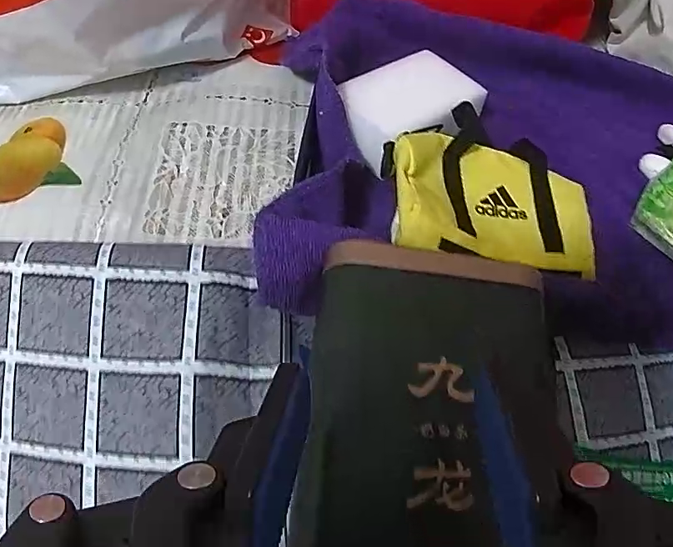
**Question:** Seen from the camera, which is farther off, the flat green packet at (660, 478) or the spot at pixel (373, 188)?
**Answer:** The spot at pixel (373, 188), it's more distant.

**Question:** What's the length of the vector from the flat green packet at (660, 478) to the spot at pixel (482, 333)? A rough figure will do.
**Answer:** Approximately 13 centimetres.

**Question:** Find the distance between the spot at pixel (469, 263) and the camera. A rough figure will do.
**Answer:** Depth: 17 centimetres.

